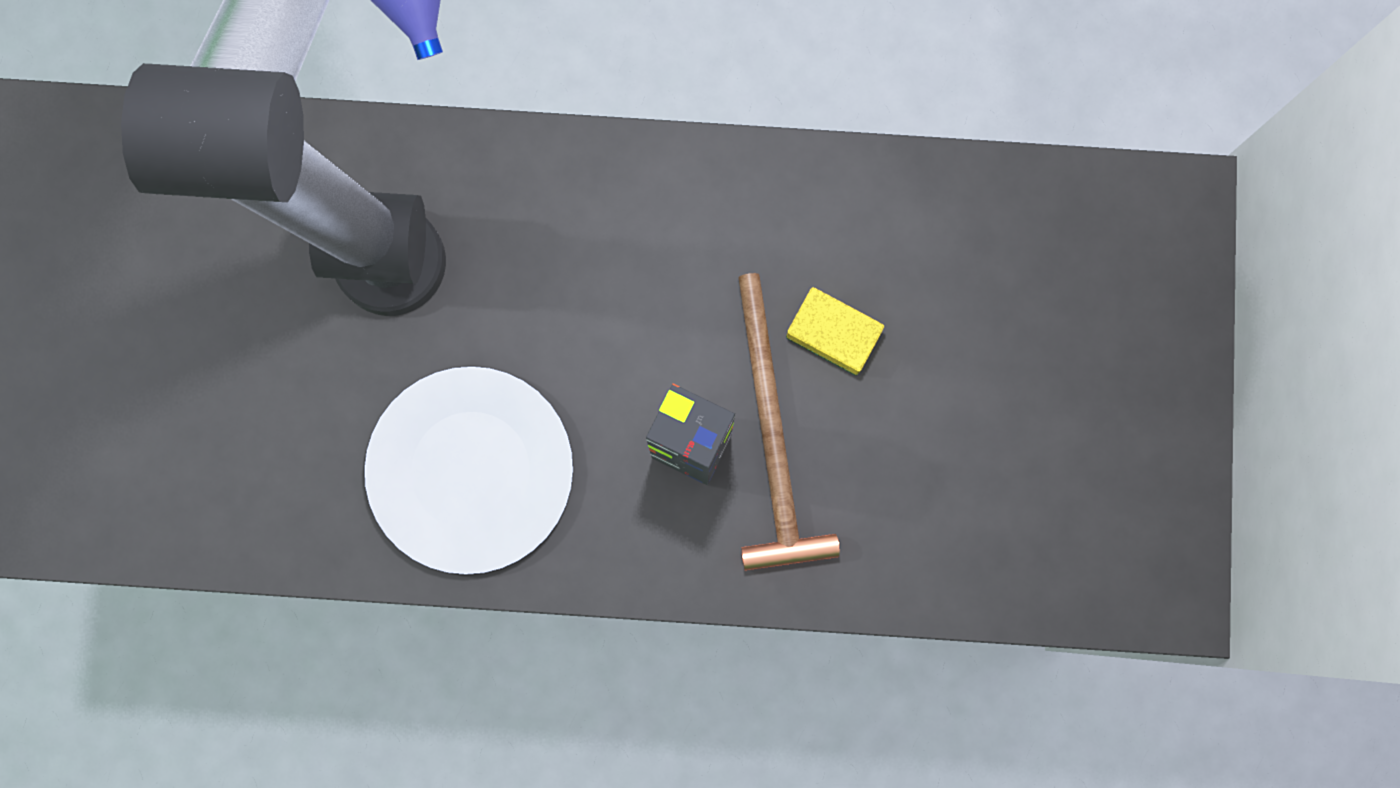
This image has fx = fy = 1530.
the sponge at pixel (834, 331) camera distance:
1.77 meters
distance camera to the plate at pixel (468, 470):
1.78 meters
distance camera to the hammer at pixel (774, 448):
1.76 meters
